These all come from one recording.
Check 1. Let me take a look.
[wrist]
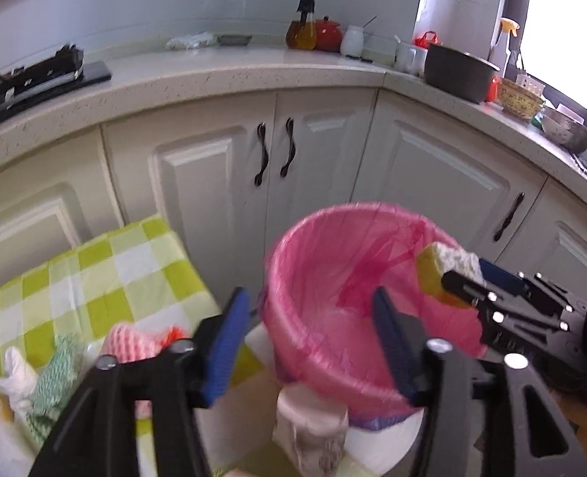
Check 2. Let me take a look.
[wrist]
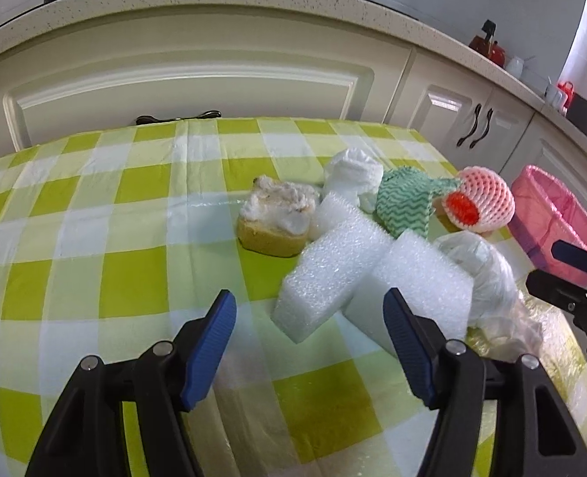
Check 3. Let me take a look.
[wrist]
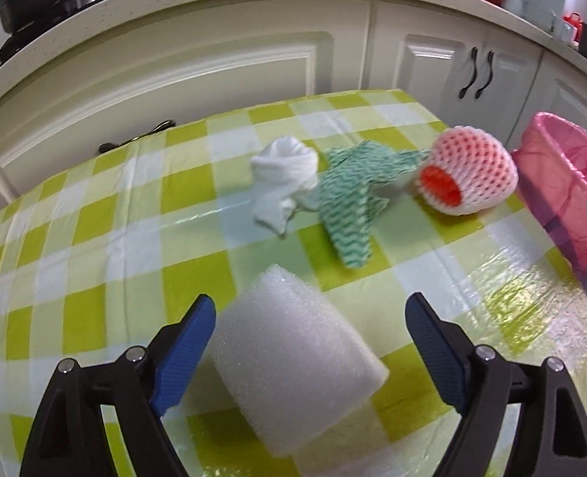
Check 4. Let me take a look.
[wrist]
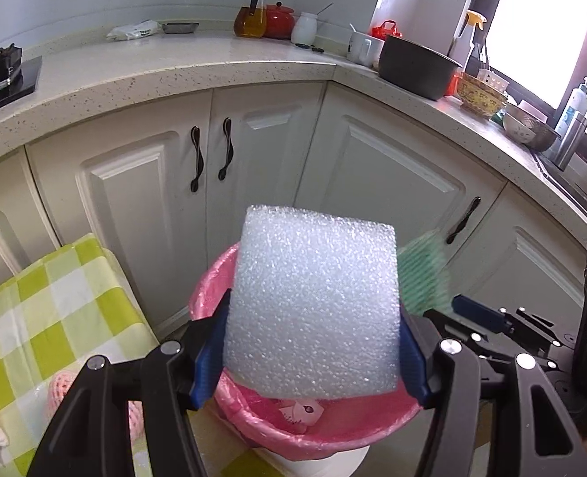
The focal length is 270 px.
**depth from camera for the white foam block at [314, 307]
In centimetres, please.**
9.6

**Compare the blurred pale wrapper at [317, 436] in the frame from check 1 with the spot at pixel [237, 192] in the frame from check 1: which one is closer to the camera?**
blurred pale wrapper at [317, 436] in the frame from check 1

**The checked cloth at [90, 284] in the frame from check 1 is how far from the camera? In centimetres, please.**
27.5

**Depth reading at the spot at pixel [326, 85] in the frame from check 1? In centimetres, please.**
44.4

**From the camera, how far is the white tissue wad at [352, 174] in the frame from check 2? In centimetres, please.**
22.9

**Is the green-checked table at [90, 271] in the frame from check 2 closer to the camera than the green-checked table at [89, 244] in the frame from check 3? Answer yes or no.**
Yes.

